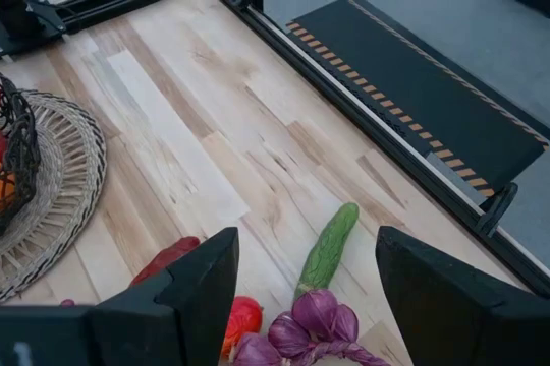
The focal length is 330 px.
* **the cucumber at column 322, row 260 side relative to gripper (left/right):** right
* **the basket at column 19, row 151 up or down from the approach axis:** down
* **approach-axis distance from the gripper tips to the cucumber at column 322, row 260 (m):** 0.26
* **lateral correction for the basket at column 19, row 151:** left
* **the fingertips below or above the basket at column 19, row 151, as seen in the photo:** below
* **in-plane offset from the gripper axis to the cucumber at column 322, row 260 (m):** right: 0.04, down: 0.17
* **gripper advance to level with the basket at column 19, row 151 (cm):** 29
